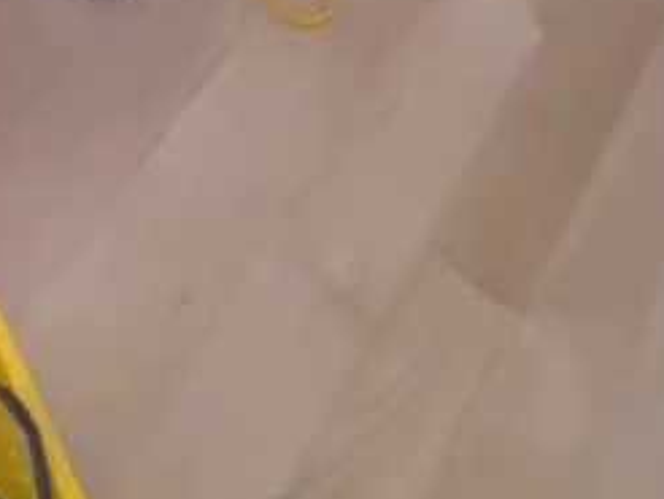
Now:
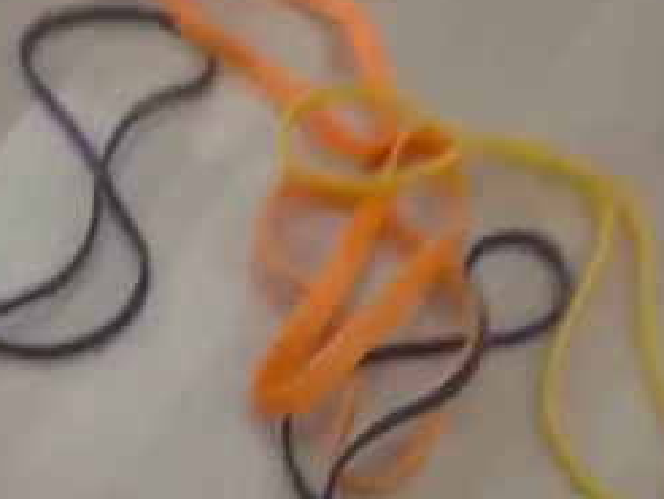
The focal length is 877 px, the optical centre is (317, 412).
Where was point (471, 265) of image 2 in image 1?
out of view
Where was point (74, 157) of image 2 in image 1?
out of view
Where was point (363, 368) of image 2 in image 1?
out of view
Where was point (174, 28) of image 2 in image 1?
out of view
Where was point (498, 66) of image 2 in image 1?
out of view
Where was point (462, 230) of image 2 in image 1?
out of view
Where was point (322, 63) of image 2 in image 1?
out of view
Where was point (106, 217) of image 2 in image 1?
out of view
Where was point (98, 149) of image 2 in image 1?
out of view
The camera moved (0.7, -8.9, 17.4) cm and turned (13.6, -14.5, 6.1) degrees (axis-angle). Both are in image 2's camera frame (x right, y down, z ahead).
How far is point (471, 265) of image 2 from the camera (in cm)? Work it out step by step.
Match in image 1: out of view, so can't triangulate
Depth by eye: about 18.6 cm
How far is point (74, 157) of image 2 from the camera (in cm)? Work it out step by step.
Match in image 1: out of view, so can't triangulate
Depth by eye: about 19.2 cm
